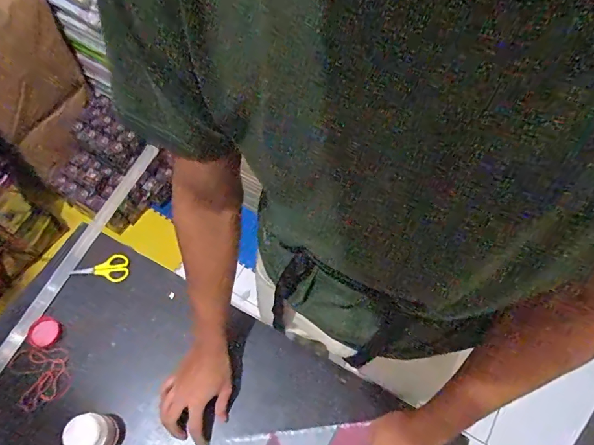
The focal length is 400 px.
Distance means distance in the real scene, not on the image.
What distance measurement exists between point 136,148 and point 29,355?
1002mm

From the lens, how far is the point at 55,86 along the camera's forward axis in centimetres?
143.7

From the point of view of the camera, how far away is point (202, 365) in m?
0.584

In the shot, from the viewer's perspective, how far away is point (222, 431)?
1.990 feet

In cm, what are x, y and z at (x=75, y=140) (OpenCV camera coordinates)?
(-81.8, -29.0, 144.1)

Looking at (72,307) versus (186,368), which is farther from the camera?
(72,307)

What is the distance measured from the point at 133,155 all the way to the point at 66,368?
3.268 ft

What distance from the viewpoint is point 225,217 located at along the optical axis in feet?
1.616

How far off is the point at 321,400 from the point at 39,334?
1.652ft

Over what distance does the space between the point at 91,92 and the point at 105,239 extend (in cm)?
95.3

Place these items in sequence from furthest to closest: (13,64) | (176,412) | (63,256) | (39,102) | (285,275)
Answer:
(39,102), (13,64), (63,256), (176,412), (285,275)

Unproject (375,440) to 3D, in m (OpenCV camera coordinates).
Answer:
(0.107, 0.308, 0.548)

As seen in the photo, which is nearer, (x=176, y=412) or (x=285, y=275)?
(x=285, y=275)

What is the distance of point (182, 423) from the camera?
564 millimetres

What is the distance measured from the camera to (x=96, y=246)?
739 mm

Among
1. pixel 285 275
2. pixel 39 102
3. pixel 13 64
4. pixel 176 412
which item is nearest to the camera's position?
pixel 285 275

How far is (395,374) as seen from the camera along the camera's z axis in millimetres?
637

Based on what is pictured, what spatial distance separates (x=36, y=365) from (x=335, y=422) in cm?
51.2

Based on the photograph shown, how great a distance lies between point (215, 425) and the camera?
607 mm

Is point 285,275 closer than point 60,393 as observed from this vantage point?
Yes

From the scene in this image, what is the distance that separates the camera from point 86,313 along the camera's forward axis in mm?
683

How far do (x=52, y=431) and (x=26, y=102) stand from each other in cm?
113.7

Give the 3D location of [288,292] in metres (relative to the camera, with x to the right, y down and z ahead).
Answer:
(-0.013, 0.092, 0.503)
